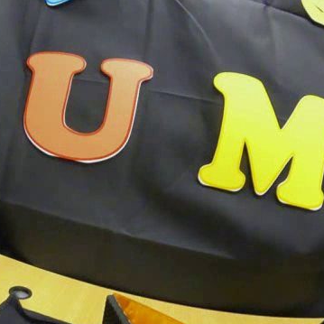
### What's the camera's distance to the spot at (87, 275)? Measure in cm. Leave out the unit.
68.4

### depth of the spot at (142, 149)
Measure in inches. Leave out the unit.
26.7

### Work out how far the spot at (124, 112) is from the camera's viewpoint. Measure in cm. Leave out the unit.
68.1

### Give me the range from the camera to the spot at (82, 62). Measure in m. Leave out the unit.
0.685

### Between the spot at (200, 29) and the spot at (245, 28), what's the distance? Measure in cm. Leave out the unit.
12.8

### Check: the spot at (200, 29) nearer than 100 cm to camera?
yep

